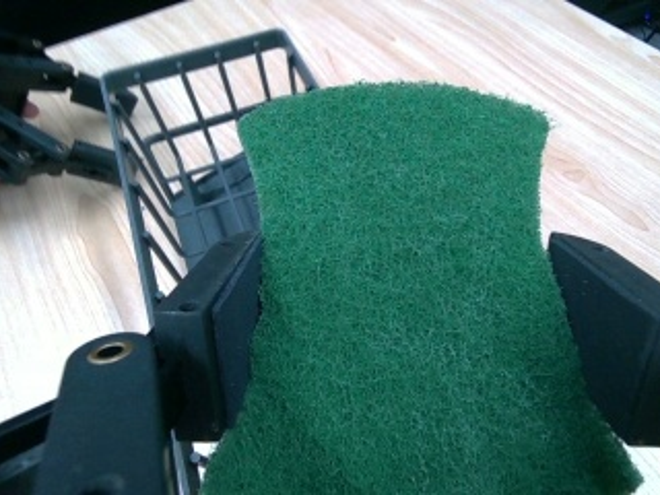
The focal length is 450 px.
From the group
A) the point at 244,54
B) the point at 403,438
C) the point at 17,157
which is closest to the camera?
the point at 403,438

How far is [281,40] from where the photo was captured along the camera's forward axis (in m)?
0.23

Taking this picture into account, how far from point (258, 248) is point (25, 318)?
240 mm

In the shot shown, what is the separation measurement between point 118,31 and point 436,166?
0.44m

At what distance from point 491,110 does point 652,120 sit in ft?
1.04

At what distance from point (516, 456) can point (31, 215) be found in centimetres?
33.4

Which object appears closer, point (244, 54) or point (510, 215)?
point (510, 215)

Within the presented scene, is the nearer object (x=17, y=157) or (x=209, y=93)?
(x=17, y=157)

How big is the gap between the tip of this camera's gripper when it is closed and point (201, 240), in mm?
188

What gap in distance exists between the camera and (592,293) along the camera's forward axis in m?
0.08

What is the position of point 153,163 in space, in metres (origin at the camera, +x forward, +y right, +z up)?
(0.256, -0.097, 0.046)

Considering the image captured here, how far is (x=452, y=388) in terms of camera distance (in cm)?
7.9

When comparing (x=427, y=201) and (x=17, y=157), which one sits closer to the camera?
(x=427, y=201)

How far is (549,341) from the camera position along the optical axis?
0.08m

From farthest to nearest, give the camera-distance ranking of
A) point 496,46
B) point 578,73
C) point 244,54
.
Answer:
1. point 496,46
2. point 578,73
3. point 244,54

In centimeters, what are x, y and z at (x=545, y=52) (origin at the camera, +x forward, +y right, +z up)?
(37.5, 18.8, 17.0)

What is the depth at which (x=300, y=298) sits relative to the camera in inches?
3.44

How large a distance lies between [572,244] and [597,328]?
19 millimetres

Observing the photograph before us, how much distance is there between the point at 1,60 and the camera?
290 mm

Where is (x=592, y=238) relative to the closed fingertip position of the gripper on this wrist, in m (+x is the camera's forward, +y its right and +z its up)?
(0.155, 0.146, 0.012)

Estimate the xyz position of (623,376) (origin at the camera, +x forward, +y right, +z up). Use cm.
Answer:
(7.0, 4.8, -2.1)

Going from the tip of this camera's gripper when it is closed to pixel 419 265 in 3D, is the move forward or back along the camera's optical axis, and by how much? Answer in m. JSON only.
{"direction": "back", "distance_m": 0.025}

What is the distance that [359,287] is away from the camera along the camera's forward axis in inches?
3.38

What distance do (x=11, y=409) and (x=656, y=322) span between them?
28.3 cm

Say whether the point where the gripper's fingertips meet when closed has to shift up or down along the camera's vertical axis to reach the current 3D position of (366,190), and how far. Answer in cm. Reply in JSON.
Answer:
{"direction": "up", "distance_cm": 1.8}

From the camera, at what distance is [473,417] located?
77mm

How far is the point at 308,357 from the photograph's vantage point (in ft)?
0.27
